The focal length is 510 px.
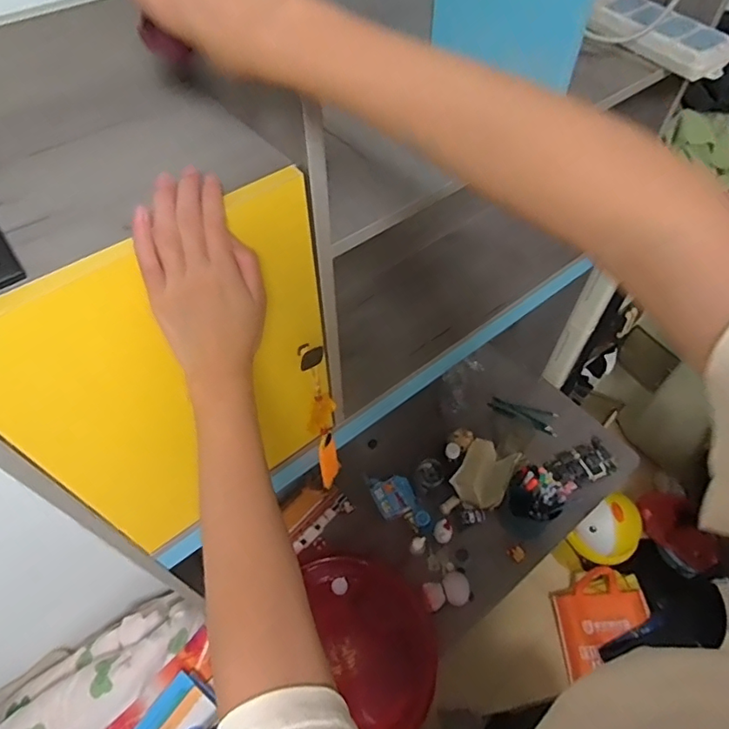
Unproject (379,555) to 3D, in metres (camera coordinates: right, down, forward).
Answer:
(0.034, 0.426, 1.135)

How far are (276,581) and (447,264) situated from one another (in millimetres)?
617

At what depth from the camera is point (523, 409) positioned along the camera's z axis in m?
1.318

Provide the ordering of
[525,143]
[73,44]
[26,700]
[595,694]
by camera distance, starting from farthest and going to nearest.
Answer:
[26,700] → [73,44] → [595,694] → [525,143]

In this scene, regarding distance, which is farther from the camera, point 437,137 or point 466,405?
point 466,405

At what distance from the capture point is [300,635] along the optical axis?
299 mm

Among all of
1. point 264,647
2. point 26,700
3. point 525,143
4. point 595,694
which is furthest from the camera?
point 26,700

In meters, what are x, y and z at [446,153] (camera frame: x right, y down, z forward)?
(0.043, -0.111, 0.267)

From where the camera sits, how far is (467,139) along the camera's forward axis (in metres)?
0.259

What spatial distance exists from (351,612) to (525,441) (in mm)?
583

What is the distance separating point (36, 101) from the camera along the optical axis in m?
0.430

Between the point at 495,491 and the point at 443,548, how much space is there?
0.174 meters

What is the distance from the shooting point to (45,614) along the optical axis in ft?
5.954

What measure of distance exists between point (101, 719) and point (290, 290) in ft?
3.140

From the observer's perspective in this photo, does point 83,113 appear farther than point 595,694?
Yes

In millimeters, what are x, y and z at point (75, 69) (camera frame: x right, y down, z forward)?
(-243, -249, 429)

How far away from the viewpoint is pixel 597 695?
1.178ft

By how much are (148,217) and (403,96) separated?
0.625 ft

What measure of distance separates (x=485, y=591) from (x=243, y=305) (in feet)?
3.207

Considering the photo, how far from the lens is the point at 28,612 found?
1.811 m

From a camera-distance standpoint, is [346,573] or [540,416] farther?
[540,416]

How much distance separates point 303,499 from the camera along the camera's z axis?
3.830 ft

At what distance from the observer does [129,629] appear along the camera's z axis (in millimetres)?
1085
